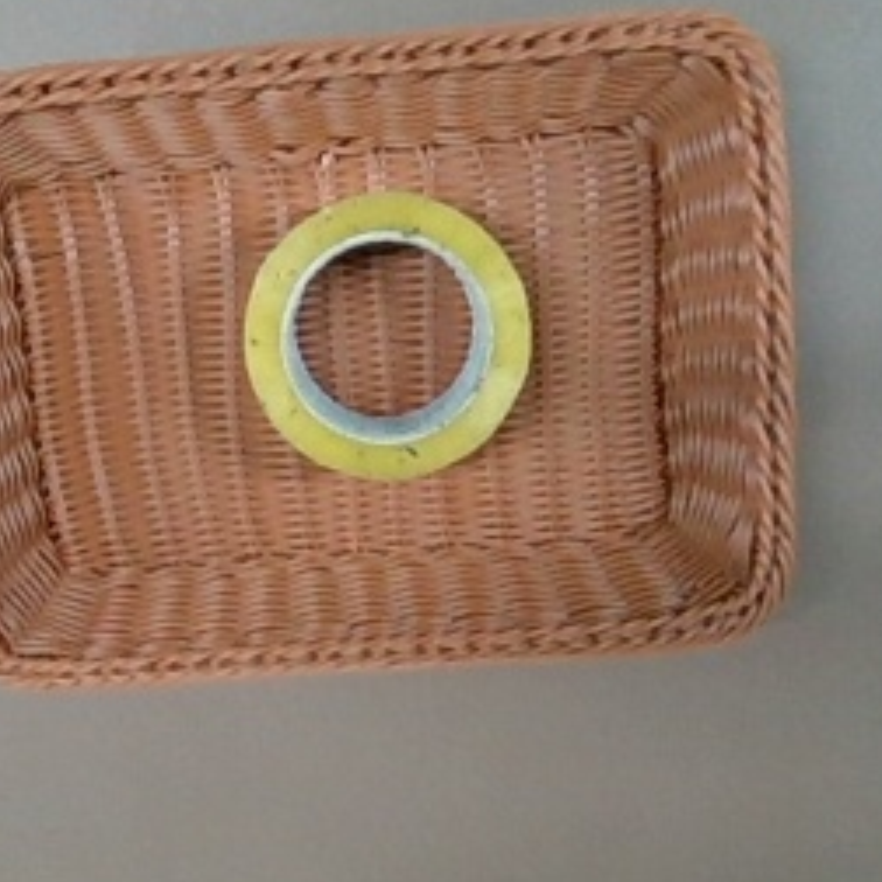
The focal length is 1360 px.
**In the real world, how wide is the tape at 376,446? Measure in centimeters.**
11.1 cm wide.

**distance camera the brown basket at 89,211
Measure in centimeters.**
58.1 cm, roughly.

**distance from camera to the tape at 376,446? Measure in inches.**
Approximately 21.6 in.

